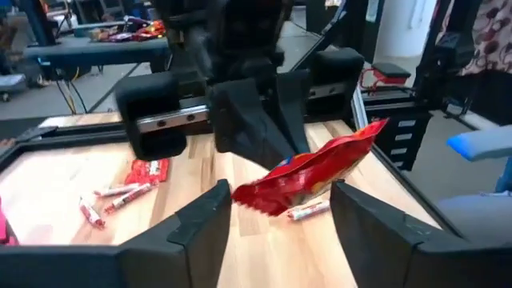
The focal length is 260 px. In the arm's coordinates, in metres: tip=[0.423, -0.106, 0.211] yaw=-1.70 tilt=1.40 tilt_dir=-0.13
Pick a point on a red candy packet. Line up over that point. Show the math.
Red candy packet: pixel (298, 181)
Going straight down, the gripper lands at: (281, 213)
Gap right in the image ≈ 0.008 m
Gap up in the image ≈ 0.007 m
Image right, in the arm's axes = (cos(yaw), sin(yaw)) = (cos(-1.70), sin(-1.70)) = (-0.129, -0.992)
Image up, in the arm's axes = (-sin(yaw), cos(yaw)) = (0.992, -0.129)
Move = gap right × image right + gap up × image up = 0.008 × (-0.129, -0.992) + 0.007 × (0.992, -0.129) = (0.006, -0.009) m
Goal = tip + move = (0.423, -0.106) + (0.006, -0.009) = (0.429, -0.115) m
Distance to move = √(0.006² + (-0.009)²) = 0.011 m
Already lined up (within 0.02 m)? 0.011 < 0.02, so yes
